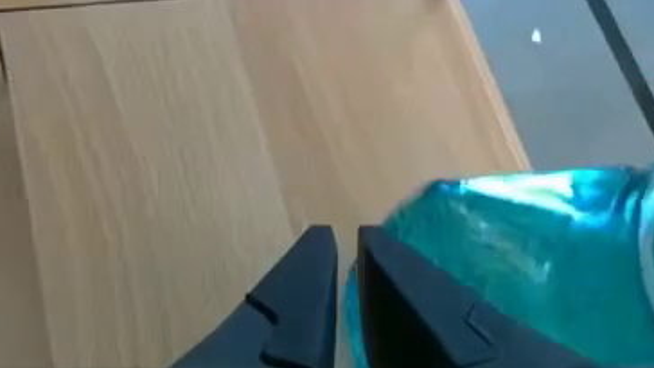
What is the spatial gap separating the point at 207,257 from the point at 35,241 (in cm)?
5.6

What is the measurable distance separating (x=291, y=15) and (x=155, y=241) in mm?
112

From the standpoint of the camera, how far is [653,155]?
1578 millimetres

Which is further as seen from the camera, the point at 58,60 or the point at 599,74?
the point at 599,74

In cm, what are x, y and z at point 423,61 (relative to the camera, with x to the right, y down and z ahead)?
(4.3, -5.5, 26.0)

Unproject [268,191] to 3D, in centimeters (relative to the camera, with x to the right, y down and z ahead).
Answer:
(-2.2, 0.2, 21.6)

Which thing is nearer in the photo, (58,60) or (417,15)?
(58,60)

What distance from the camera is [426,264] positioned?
87mm

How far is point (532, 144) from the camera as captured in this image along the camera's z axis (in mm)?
1451

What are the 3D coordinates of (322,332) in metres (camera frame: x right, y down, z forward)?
(-0.001, 0.017, 0.066)

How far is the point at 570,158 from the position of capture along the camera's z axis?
4.838 ft

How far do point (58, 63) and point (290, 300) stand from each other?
0.170 metres

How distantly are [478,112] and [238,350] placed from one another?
0.219m

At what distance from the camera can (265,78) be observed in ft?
0.757

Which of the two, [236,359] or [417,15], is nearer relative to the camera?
[236,359]

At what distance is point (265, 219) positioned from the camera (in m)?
0.212

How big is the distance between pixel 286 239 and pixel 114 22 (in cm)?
10.6

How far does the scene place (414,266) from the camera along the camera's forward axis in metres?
0.086

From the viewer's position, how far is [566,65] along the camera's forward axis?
1.587 meters

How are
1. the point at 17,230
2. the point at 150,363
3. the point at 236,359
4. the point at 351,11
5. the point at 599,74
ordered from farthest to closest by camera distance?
1. the point at 599,74
2. the point at 351,11
3. the point at 17,230
4. the point at 150,363
5. the point at 236,359

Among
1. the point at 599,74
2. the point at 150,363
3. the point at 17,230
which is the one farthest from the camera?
the point at 599,74

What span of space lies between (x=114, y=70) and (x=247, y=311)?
0.166 m

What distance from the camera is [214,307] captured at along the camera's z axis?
197 millimetres
